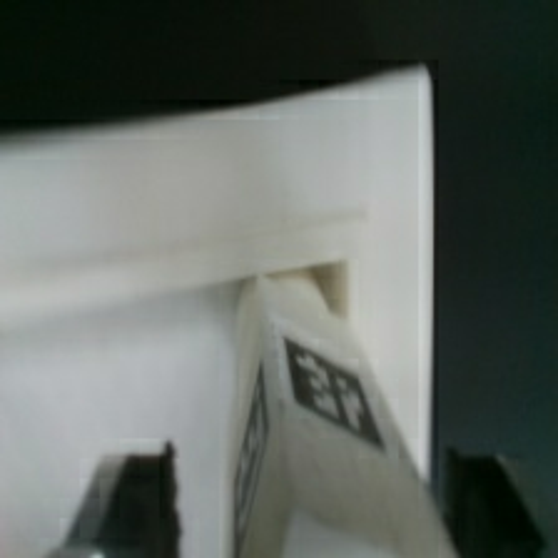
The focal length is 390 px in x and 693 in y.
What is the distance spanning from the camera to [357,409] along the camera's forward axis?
83mm

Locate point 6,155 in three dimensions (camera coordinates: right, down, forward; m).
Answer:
(-0.071, -0.017, 0.102)

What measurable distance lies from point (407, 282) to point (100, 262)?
0.292ft

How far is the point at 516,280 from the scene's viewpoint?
0.519 ft

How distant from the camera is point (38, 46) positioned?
0.123 metres

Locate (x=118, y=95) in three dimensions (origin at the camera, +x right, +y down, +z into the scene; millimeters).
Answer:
(-53, -33, 128)

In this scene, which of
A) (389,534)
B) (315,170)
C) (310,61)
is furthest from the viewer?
(310,61)

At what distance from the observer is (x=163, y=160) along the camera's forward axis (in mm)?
107

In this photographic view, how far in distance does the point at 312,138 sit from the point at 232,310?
50mm

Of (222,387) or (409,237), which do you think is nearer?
(409,237)

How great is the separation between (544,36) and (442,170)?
0.047 metres

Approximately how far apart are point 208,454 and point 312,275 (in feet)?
0.194

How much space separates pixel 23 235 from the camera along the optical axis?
10.5 centimetres

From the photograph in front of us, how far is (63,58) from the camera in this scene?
0.408 feet

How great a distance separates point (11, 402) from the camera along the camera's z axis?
0.447 feet

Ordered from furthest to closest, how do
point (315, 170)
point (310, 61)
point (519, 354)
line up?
point (519, 354)
point (310, 61)
point (315, 170)

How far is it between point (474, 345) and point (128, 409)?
0.135m

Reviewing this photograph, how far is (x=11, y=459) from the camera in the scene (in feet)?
0.456

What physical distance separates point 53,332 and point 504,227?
0.167 metres

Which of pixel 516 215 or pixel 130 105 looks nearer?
pixel 130 105

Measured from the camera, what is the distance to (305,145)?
111mm

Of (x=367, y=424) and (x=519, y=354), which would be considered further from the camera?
(x=519, y=354)

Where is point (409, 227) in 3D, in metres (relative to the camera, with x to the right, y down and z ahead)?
(0.038, -0.008, 0.118)
